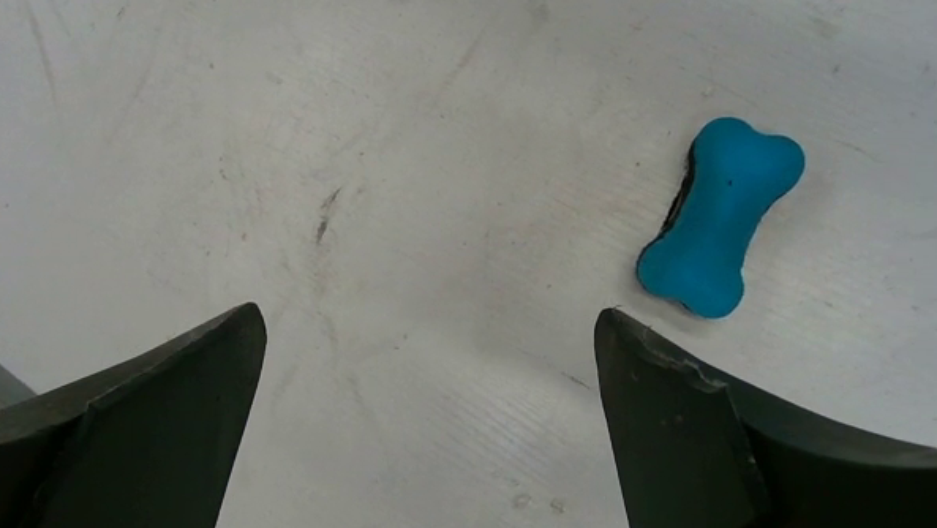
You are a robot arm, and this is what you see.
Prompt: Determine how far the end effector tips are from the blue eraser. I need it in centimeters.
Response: Looks like 13.3 centimetres.

